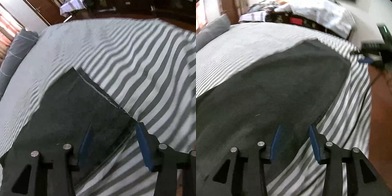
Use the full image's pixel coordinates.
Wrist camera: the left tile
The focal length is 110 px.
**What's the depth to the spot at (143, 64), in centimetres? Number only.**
14.4

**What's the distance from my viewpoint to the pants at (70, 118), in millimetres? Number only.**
172

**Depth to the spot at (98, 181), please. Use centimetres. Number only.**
11.0

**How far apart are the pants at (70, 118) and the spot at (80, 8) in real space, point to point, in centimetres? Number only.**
198.3

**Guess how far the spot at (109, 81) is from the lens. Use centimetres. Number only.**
16.1

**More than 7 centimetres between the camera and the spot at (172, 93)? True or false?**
true

